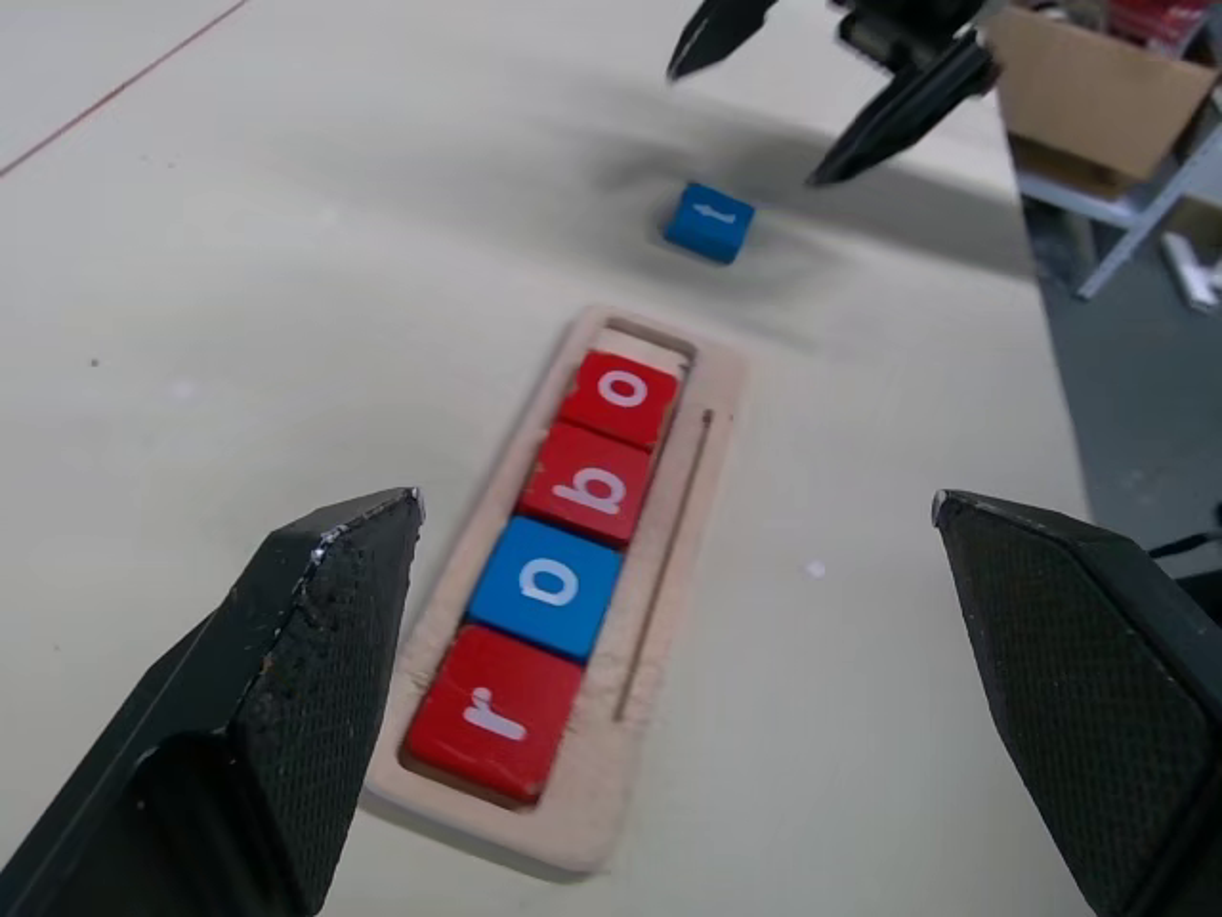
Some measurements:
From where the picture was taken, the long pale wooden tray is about 16.0 centimetres away.
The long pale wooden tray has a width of 6.1 centimetres.
